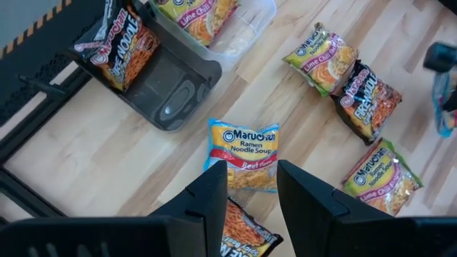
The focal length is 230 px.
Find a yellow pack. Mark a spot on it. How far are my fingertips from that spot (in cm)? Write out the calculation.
Where the fingertips would meet: pixel (251, 171), depth ≈ 11.0 cm
Yellow pack: pixel (243, 146), depth ≈ 38.3 cm
Forward = object depth − fingertip depth = 38.3 − 11.0 = 27.3 cm
Right of the fingertips ≈ 1.2 cm
Down from the fingertips ≈ 0.7 cm
Distance = √(forward² + right² + down²) = √(27.3² + 1.2² + 0.7²) = 27.3 cm
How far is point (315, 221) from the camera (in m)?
0.068
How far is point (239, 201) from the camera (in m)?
0.407
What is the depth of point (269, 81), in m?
0.460
